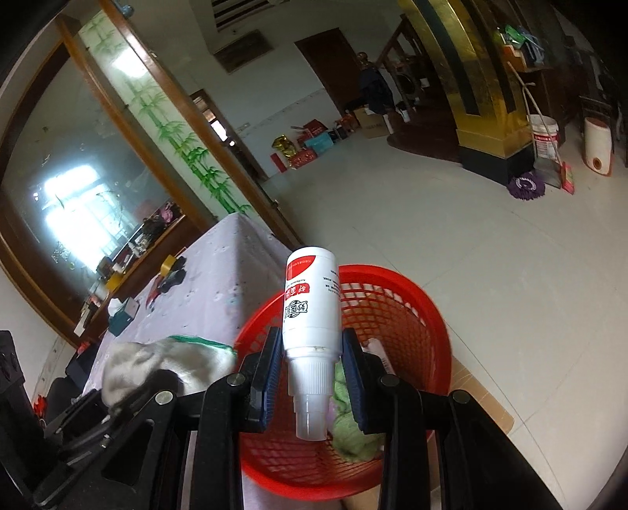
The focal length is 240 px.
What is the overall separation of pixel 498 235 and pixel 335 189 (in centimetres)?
172.5

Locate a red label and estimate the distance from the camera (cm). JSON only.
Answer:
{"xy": [298, 290], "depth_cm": 11.9}

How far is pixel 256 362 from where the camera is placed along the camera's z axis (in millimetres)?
94

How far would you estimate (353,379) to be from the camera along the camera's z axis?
84 mm

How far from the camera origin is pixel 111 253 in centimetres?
100.5

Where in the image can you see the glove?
(165,365)

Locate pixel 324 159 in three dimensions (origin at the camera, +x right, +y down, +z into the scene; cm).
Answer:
(23.1, -169.6, 337.0)

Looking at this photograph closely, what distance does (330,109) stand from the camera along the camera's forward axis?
371.6 centimetres

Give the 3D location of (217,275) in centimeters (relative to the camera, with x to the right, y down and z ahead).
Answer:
(-19.0, 1.0, 47.3)

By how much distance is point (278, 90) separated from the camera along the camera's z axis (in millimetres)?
3353

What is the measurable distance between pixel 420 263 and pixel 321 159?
9.228 ft

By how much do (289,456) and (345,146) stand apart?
151.00 inches

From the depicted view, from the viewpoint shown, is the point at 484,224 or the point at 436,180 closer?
the point at 484,224

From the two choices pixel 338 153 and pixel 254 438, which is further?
pixel 338 153

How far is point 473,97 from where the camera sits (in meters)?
0.935

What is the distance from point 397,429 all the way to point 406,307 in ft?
0.496

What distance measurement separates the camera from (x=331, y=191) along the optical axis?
2.430m

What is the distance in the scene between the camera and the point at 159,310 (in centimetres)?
55.1

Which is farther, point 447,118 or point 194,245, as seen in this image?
point 447,118
